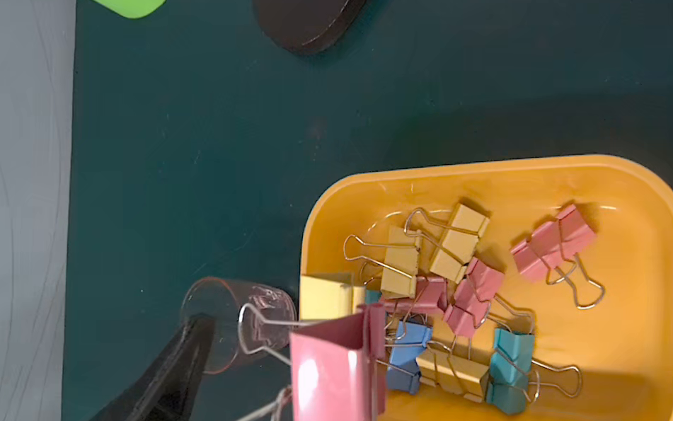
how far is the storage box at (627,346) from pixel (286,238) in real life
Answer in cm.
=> roughly 28.9 centimetres
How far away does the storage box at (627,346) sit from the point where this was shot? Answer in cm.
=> roughly 28.4 centimetres
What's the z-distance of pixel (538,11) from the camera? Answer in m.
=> roughly 0.352 metres
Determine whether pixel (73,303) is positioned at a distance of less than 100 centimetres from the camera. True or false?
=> true
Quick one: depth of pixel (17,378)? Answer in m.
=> roughly 0.627 metres
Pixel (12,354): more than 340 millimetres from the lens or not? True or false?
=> true
